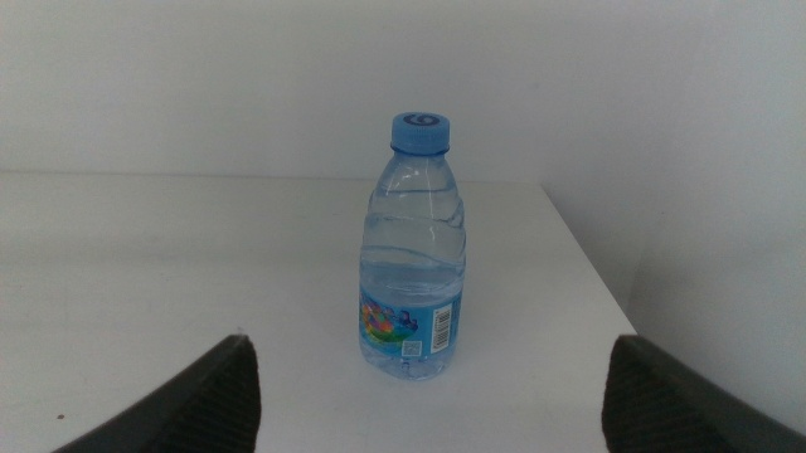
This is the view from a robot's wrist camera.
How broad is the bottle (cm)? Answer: 6.0 cm wide.
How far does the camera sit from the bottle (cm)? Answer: About 32.5 cm.
